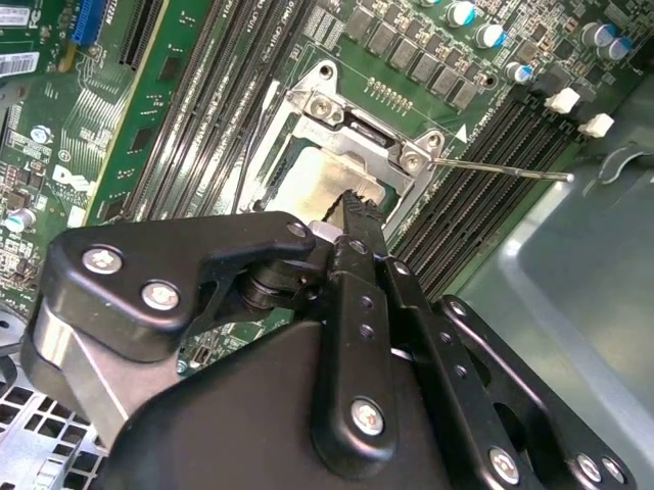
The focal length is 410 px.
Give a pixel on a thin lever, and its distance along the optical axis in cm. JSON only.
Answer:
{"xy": [501, 168], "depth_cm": 18.6}

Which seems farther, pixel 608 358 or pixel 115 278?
pixel 608 358

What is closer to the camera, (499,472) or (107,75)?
(499,472)

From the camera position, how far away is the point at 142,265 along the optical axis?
0.238 feet

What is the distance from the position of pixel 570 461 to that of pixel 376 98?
0.463ft

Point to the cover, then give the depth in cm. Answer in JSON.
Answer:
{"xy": [353, 128], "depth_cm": 17.1}

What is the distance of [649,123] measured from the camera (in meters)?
0.162

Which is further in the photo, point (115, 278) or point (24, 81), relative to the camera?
point (24, 81)

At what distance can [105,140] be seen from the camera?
17.4cm

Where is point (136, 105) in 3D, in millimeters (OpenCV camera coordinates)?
(-66, -48, 140)

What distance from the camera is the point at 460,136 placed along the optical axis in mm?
180

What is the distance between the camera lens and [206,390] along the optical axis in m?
0.061

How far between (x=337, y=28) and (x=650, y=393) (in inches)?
6.47

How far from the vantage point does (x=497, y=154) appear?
183 mm

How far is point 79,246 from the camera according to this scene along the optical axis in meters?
0.069

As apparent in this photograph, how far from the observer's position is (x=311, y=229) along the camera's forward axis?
13.3cm

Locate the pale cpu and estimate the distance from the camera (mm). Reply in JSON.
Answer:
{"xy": [319, 186], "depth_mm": 180}

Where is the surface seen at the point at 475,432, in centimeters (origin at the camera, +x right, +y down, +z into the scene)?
(2.6, 3.2, 6.8)

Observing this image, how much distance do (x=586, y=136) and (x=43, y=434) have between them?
32.5cm

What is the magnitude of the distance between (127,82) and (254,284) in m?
0.114
